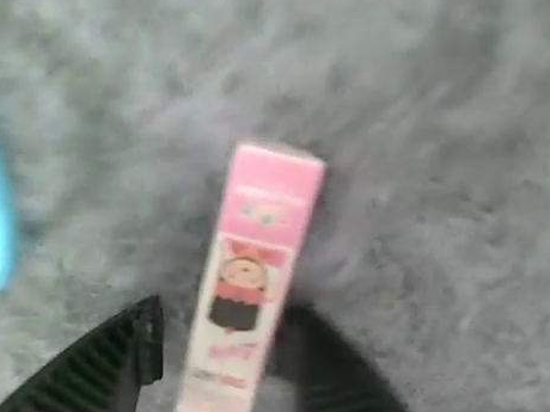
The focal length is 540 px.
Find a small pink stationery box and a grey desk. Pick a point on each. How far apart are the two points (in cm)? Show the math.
Small pink stationery box: at (252, 244), depth ≈ 10.5 cm
Grey desk: at (437, 125), depth ≈ 11.4 cm
Difference in the image plane ≈ 4.7 cm
Depth difference = 11.4 - 10.5 = 0.9 cm
Straight-line distance = sqrt(difference in the image plane^2 + depth difference^2) = sqrt(4.7^2 + 0.9^2) = 4.8 cm
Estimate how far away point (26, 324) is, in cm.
12.6
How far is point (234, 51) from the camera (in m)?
0.109
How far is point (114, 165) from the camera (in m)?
0.115
